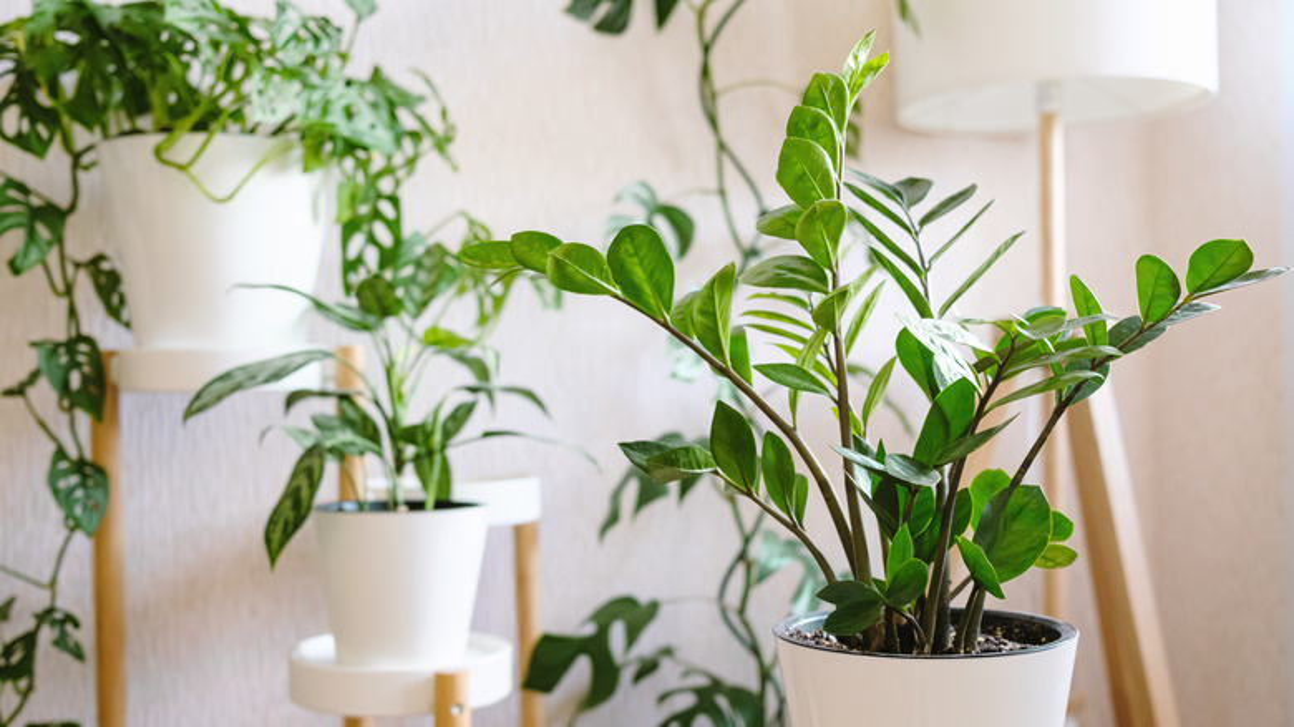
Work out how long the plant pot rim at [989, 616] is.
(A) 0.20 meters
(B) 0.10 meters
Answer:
A
